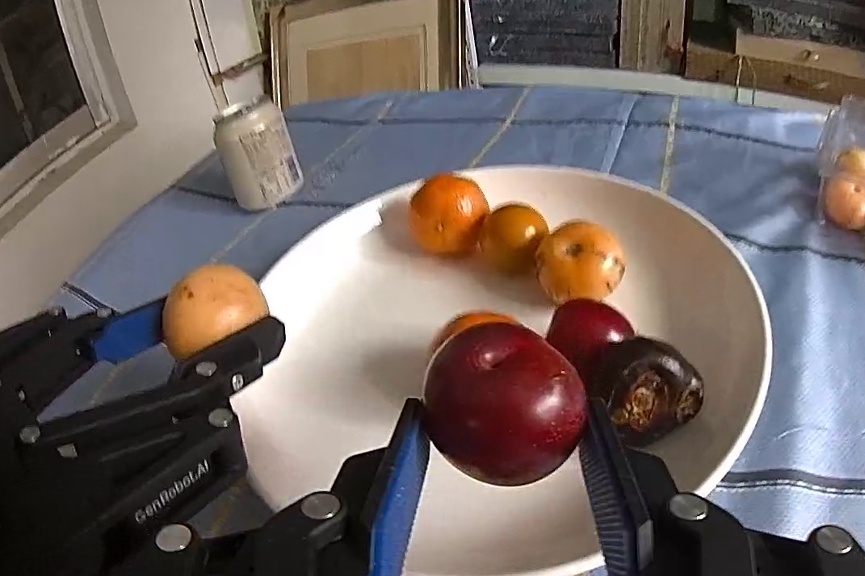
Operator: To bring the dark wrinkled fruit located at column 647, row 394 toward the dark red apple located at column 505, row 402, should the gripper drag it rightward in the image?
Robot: no
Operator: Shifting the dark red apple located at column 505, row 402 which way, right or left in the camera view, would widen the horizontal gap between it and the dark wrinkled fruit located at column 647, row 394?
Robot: left
